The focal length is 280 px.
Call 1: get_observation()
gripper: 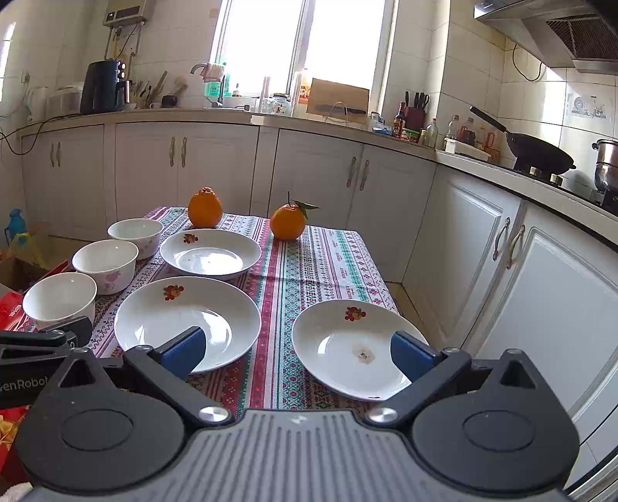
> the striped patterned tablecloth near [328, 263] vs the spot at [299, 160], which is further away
the spot at [299, 160]
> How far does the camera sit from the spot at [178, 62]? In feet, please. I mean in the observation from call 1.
4.5 ft
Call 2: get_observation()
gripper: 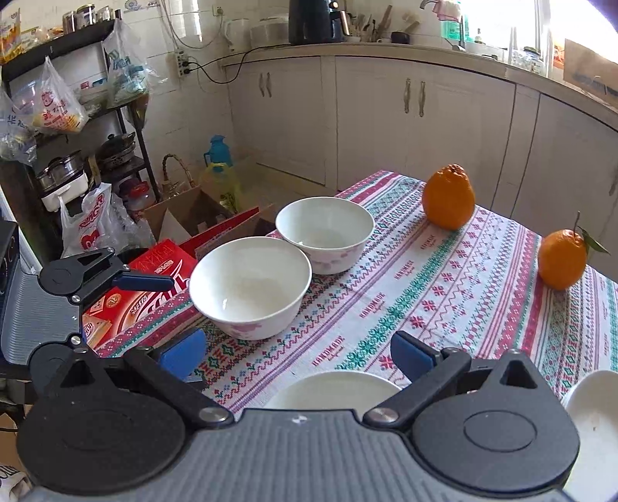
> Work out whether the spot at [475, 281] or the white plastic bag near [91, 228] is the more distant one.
the white plastic bag near [91, 228]
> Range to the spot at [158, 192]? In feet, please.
4.1 ft
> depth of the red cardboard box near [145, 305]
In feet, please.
1.6 ft
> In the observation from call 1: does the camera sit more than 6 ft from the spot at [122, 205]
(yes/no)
no
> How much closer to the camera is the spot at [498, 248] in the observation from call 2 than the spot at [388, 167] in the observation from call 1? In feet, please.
2.9 ft
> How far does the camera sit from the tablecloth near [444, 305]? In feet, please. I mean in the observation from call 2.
0.9 ft
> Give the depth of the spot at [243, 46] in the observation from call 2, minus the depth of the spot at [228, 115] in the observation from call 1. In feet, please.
0.8 ft
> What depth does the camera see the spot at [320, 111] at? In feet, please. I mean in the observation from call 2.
4.0 ft
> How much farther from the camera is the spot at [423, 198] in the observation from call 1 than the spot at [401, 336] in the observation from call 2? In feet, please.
3.8 ft
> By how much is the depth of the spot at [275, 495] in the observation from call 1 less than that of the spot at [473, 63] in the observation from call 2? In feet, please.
1.9 ft
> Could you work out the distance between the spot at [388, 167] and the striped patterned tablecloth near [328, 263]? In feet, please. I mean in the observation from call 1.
2.8 ft
